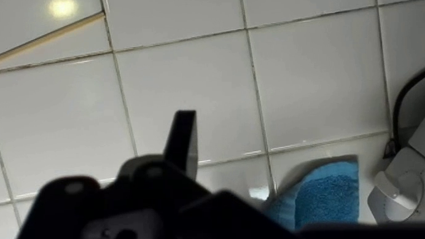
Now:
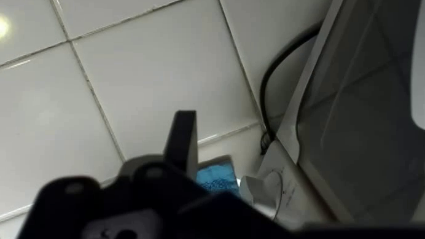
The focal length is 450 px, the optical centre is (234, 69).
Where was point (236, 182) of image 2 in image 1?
[358, 180]
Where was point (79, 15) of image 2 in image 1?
[260, 8]
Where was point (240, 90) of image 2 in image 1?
[378, 99]
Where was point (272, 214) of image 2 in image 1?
[412, 207]
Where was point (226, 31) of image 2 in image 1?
[378, 45]
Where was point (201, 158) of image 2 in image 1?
[330, 154]
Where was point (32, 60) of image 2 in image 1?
[212, 40]
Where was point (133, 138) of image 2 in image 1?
[278, 124]
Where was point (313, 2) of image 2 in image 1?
out of view
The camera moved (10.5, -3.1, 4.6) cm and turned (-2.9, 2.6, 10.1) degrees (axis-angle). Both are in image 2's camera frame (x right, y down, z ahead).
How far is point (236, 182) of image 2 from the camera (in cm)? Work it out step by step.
Same point in image 1: (358, 180)
Lens distortion: small
With the camera's turn undone = (358, 180) rotated by (2.9, -2.6, -10.1) degrees = (350, 134)
Disparity in x = 350 - 236 = 114 px
Pixels from centre = 350 - 234 = 116 px
Depth = (focal length * move right - pixels from centre * move ahead) / disparity = (450 * 10.5 - 116 * 4.6) / 114 = (4725 - 533.6) / 114 = 4191.4 / 114 = 36.8 cm
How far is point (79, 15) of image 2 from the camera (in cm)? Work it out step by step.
Same point in image 1: (260, 8)
Lens distortion: small
With the camera's turn undone = (260, 8) rotated by (2.9, -2.6, -10.1) degrees = (227, -17)
Disparity in x = 227 - 79 = 148 px
Pixels from centre = 227 - 234 = -7 px
Depth = (focal length * move right - pixels from centre * move ahead) / disparity = (450 * 10.5 - (-7) * 4.6) / 148 = (4725 - (-32.2)) / 148 = 4757.2 / 148 = 32.1 cm
